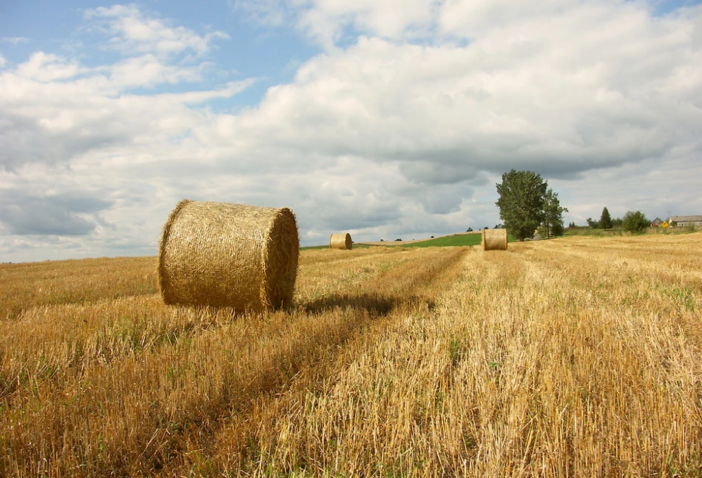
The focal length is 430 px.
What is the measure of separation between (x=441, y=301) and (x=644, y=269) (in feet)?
25.2

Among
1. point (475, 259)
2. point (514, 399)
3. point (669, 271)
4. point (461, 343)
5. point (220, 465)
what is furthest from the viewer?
point (475, 259)

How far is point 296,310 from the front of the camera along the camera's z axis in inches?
283

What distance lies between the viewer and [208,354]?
4.57 m

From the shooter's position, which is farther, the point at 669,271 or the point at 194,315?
the point at 669,271

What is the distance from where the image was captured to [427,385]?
3693 millimetres

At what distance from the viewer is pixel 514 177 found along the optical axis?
69.0 meters

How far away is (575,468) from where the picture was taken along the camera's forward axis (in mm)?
2484

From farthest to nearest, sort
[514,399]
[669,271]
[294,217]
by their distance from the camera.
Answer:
[669,271] > [294,217] > [514,399]

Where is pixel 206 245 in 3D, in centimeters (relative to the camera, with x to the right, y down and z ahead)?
(-250, 11, 748)

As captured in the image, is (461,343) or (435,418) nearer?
(435,418)

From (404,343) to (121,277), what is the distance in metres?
11.5

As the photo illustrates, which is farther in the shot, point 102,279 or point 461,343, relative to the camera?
point 102,279

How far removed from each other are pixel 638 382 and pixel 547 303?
3.35 m

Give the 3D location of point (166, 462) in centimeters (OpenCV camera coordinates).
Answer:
(-119, 144, 279)

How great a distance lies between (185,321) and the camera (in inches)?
252

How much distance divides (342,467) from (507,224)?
69151mm

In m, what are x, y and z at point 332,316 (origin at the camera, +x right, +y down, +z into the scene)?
(-0.27, 1.12, 6.25)

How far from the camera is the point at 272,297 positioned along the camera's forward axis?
7465 mm

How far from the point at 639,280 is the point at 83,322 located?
10813 millimetres

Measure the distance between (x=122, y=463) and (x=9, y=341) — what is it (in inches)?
129

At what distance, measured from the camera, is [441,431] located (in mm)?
2922

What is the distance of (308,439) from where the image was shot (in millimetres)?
2891
